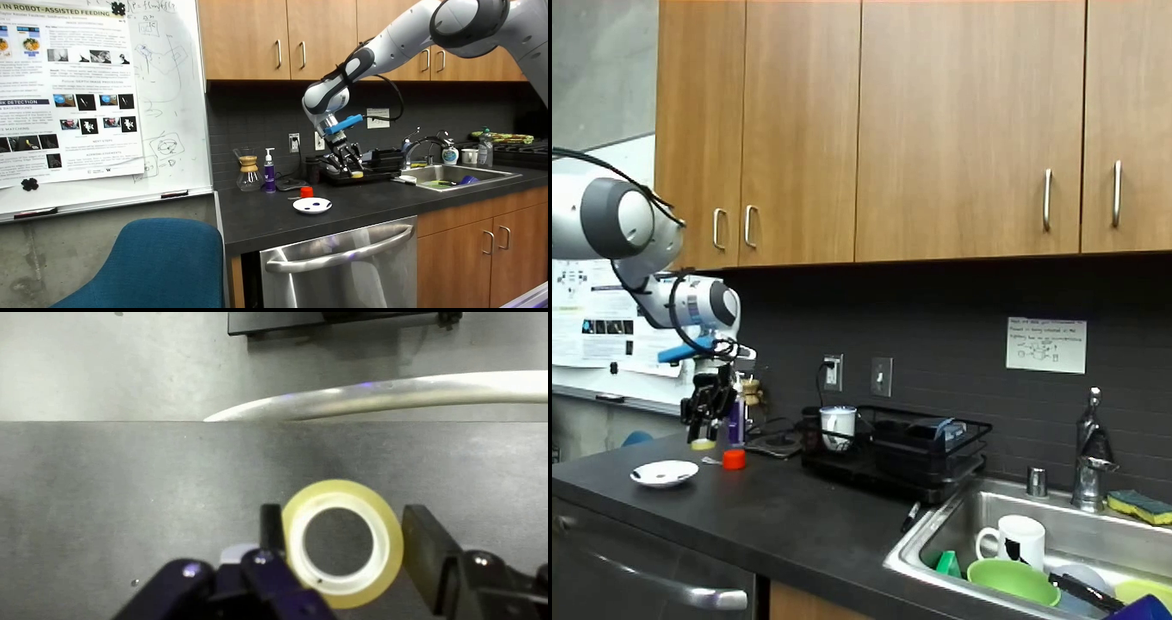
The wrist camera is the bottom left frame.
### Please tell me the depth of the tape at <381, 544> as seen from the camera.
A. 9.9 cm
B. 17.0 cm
B

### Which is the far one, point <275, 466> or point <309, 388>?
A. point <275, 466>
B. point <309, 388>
B

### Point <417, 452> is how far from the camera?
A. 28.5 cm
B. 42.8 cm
A

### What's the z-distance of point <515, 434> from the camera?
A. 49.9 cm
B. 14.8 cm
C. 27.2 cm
C

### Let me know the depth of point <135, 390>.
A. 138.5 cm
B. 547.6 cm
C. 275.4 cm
A

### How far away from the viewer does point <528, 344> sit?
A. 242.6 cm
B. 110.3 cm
B

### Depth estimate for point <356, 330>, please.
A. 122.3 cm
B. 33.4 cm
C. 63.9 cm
A

